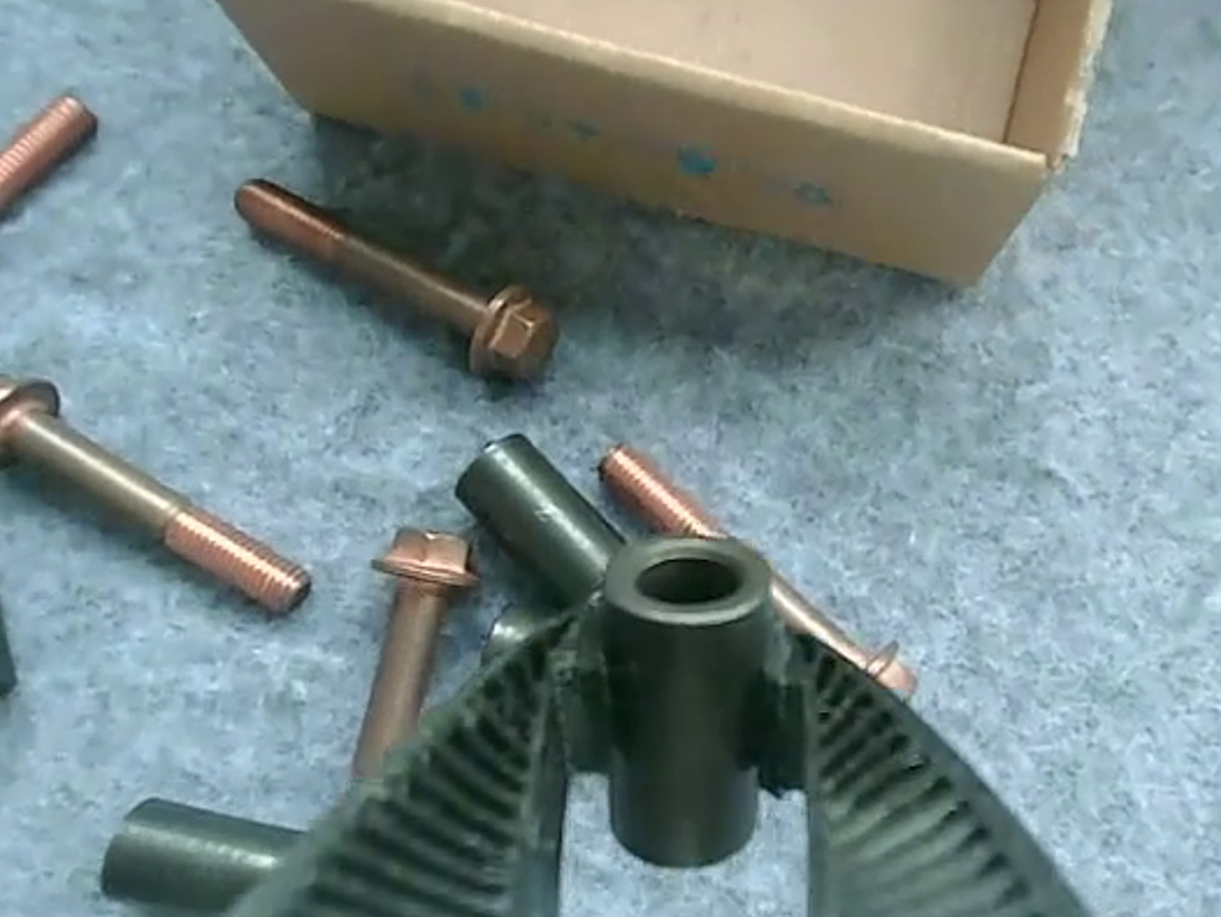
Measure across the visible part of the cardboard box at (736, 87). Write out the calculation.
Actual size ~ 15.8 cm
Opposite edges: (284, 87), (1087, 87)
Apparent size = 1087 - 284 = 803 px
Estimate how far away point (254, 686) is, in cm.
20.4
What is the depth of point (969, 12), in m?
0.237
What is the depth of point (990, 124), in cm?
23.2
